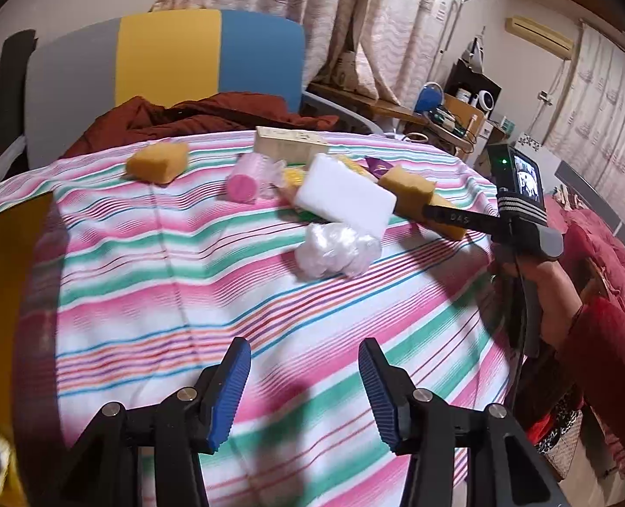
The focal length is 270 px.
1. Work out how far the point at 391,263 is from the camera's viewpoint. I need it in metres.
0.256 metres from the camera.
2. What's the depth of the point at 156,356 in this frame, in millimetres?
Close to 135 millimetres.
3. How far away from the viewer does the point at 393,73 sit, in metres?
Close to 1.304 metres.
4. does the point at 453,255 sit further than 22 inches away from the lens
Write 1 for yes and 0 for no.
0
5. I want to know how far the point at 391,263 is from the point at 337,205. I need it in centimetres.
roughly 7.7 centimetres
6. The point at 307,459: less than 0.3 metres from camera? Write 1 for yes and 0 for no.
1
